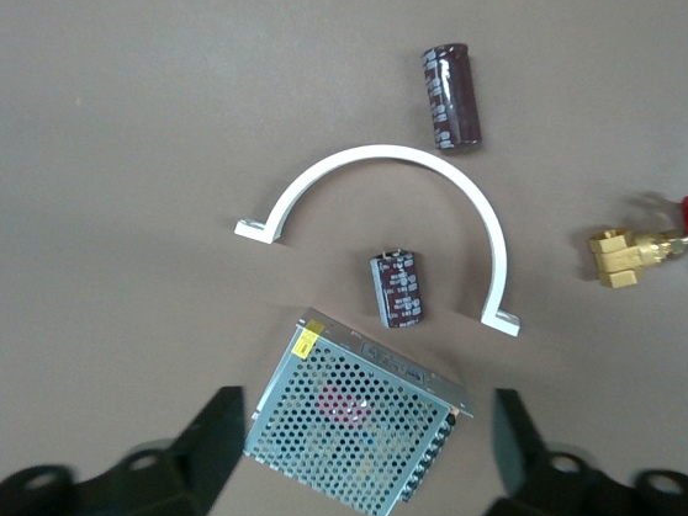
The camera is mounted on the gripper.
Q: Should I advise someone starting from the valve at (662, 249) to search to the right in the image for the clamp at (379, 153)?
1: yes 2: no
A: 2
Q: To move the view from the longer capacitor at (453, 95) over to the valve at (662, 249), should the camera pan left or right?
1: right 2: left
A: 1
Q: If this photo were flipped vertically, would the longer capacitor at (453, 95) appear on the left or right side of the gripper?
1: right 2: left
A: 1
